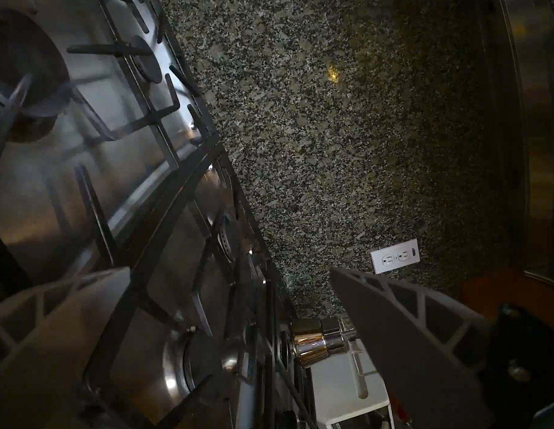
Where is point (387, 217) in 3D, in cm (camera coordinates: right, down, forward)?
(25.3, 0.8, 69.4)

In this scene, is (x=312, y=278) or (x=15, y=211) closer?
(x=15, y=211)

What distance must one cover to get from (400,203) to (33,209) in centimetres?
68.1

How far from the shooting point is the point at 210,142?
0.48 m

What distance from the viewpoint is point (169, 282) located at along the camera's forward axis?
9.47 inches

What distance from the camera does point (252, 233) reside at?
23.60 inches

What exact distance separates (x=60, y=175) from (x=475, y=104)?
28.11 inches

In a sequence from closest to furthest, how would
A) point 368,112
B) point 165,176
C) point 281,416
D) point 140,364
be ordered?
1. point 140,364
2. point 165,176
3. point 281,416
4. point 368,112

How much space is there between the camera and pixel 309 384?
0.64 m

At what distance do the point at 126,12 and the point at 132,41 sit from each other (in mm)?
46

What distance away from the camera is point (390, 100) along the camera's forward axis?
575 mm

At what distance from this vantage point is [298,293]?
31.17 inches

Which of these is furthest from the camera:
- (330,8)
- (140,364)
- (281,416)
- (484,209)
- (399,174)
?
(484,209)

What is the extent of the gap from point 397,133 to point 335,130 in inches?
4.98

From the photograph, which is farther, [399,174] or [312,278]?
[312,278]

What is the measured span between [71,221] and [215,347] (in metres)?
0.20

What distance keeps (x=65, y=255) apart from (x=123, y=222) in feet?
0.20

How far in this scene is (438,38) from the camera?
52.1cm

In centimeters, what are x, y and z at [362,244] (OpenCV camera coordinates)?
(20.4, 7.3, 72.6)

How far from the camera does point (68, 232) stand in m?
0.15

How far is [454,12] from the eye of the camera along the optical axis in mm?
498

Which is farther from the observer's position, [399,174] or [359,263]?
[359,263]

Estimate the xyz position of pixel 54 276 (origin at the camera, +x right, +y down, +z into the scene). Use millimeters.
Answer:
(-111, 34, 131)
